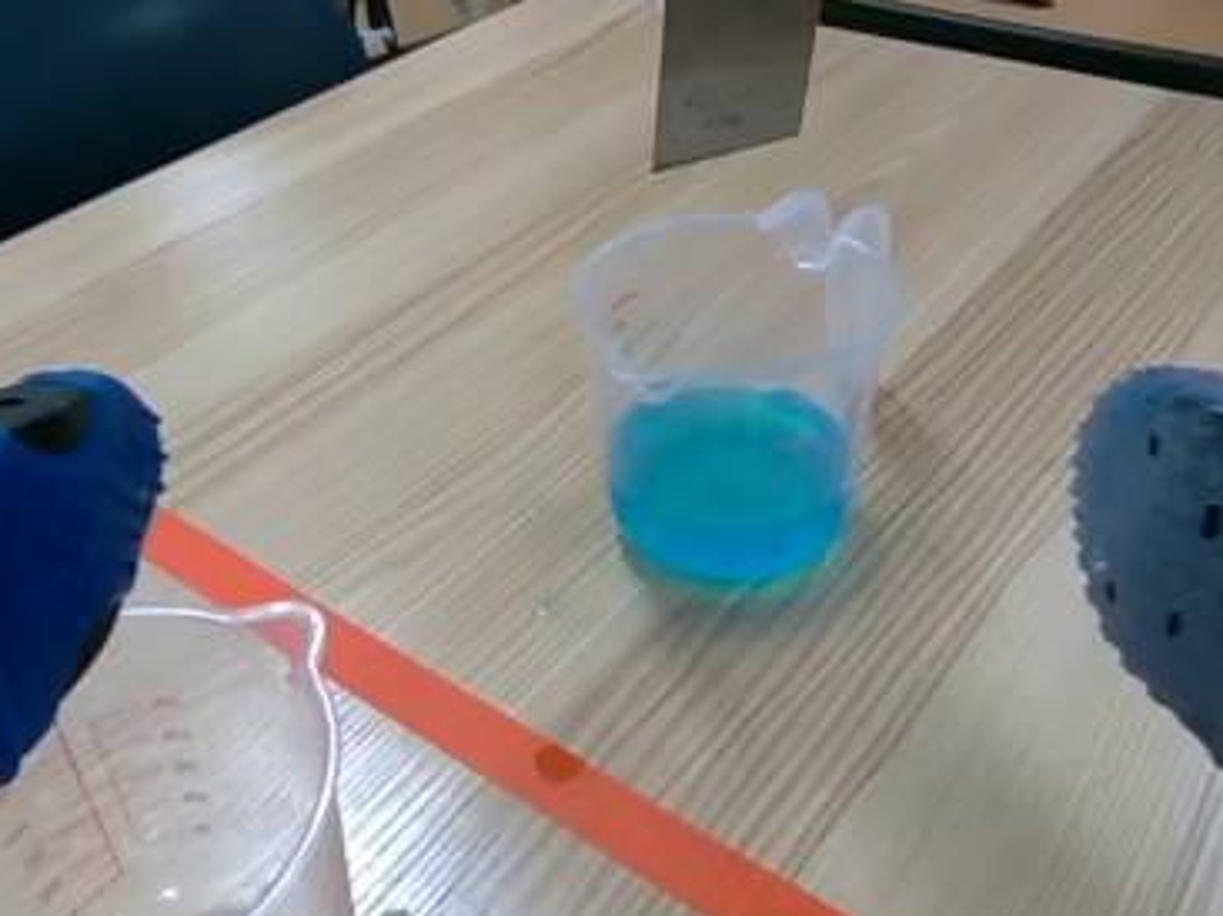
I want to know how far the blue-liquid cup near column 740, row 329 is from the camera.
about 42.9 centimetres
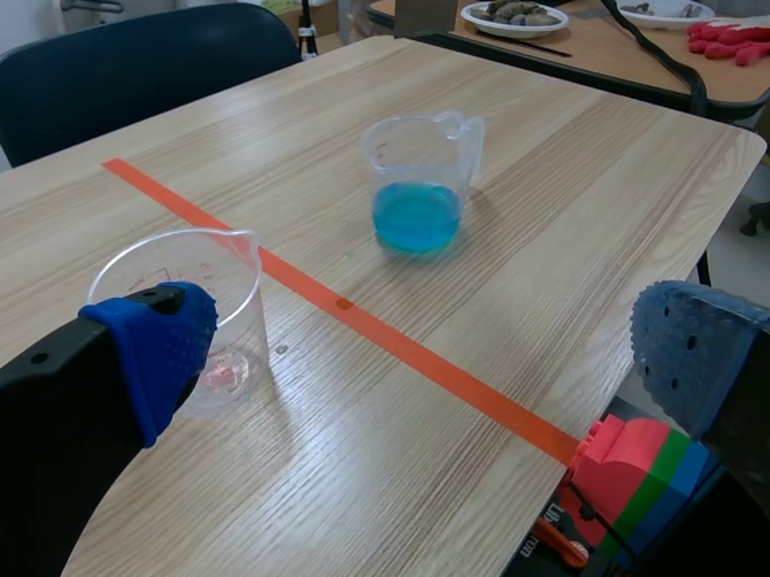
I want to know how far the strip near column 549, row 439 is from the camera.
about 31.1 centimetres
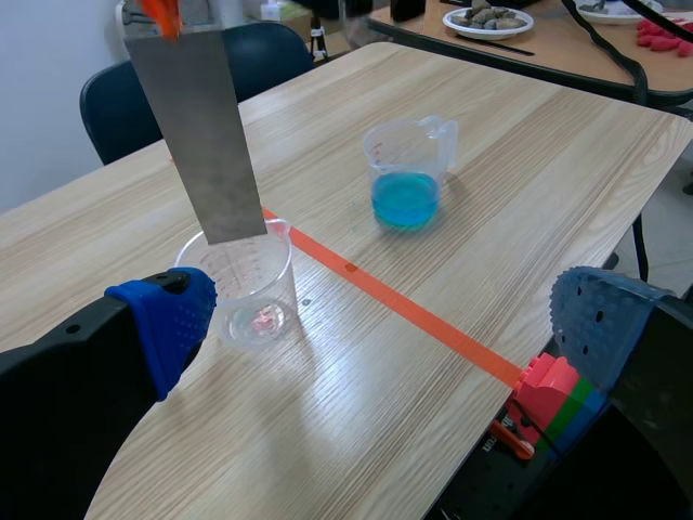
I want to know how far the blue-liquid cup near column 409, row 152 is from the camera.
about 48.4 centimetres
